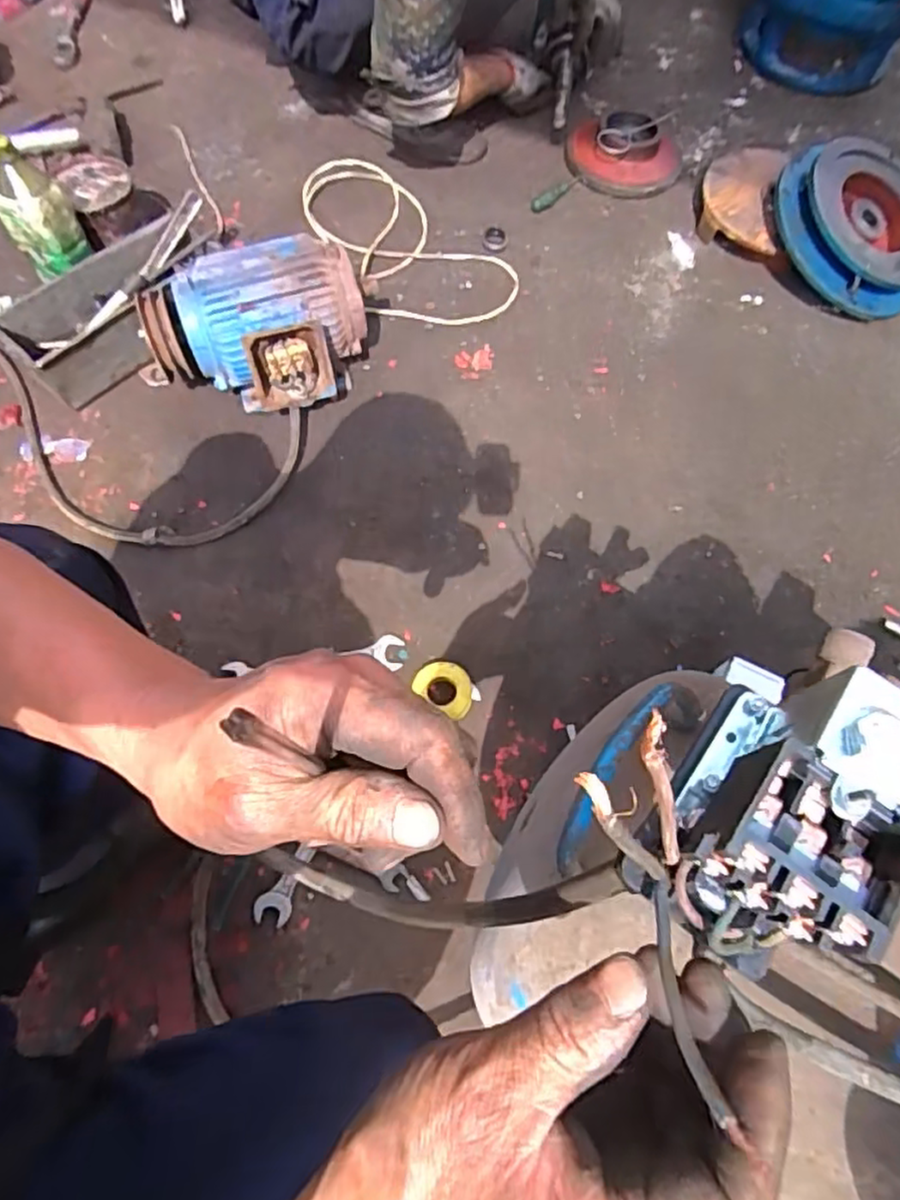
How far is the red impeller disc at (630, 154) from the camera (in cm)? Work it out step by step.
Opposite edges: (564, 156), (681, 157)
Physical span ~ 20.2 cm
Span in pixels = sqrt((681 - 564)**2 + (157 - 156)**2) = 117 px
Focal length ~ 680 px
Depth = focal length * physical span / span in pixels = 680 * 20.2 / 117 = 117.4 cm
